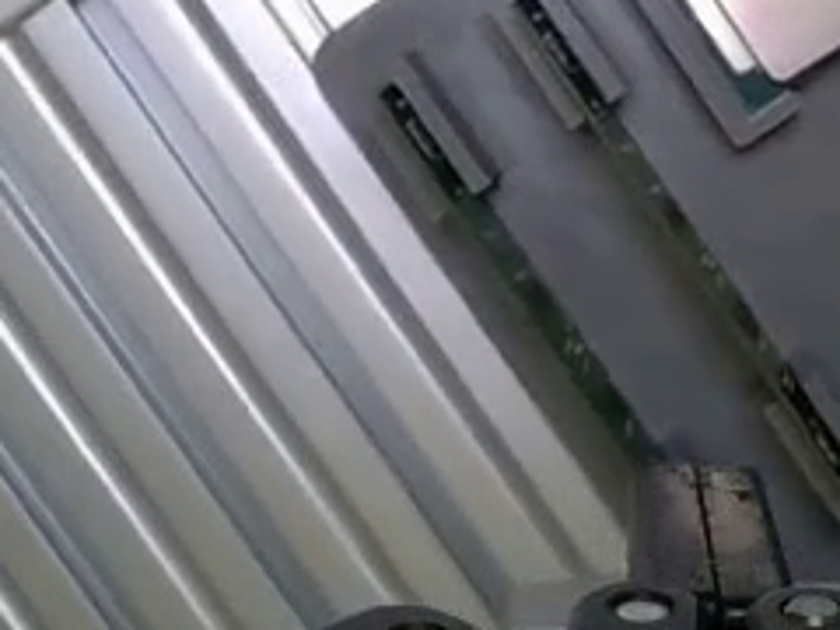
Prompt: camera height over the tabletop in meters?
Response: 0.331m

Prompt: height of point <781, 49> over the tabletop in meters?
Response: 0.023m

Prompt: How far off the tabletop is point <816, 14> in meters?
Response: 0.023m

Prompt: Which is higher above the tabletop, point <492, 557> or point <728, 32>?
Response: point <728, 32>

